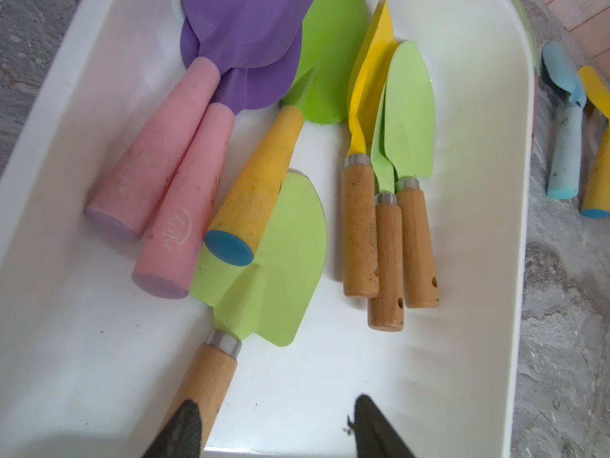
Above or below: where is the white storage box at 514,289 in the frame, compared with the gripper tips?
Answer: Above.
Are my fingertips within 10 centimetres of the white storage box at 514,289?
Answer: No.
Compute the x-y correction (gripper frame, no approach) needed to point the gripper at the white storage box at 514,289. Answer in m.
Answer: Right: 0.141 metres, down: 0.020 metres.
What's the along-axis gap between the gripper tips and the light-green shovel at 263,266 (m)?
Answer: 0.082 metres.
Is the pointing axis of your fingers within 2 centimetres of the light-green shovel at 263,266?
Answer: Yes.
